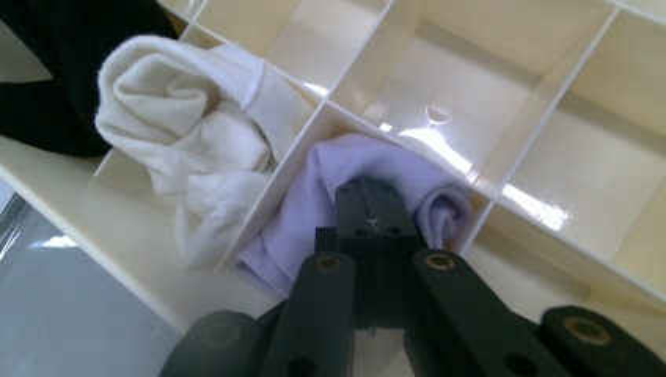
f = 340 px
1. Work out how far the white cloth @ <197, 124> is from the camera's viewpoint. In inches, please. No need to be exact.
Roughly 5 inches.
2. distance the white cloth @ <197, 124> and the point at <44, 214>
In inches, please. No need to be exact.
Roughly 2 inches.
3. Distance of the point at <131, 193> from camera < 6.7 inches? Answer yes or no.
Yes.
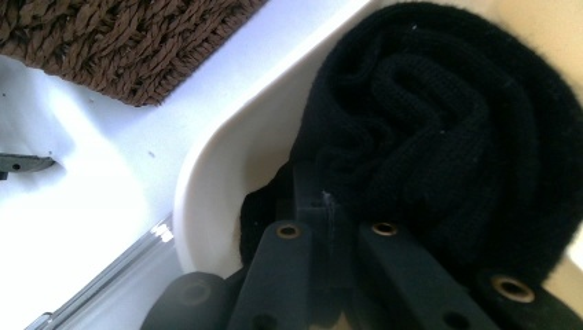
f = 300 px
4. Work out how far the point at <234, 90> is from the camera's viewpoint. In inches, please. No need to be exact.
Roughly 6 inches.
5. distance the black knitted roll @ <439, 129> and the point at <224, 41>
In inches, please. No need to be exact.
Roughly 5 inches.
6. Distance of the point at <370, 102> from camera < 2 inches? Answer yes or no.
No.
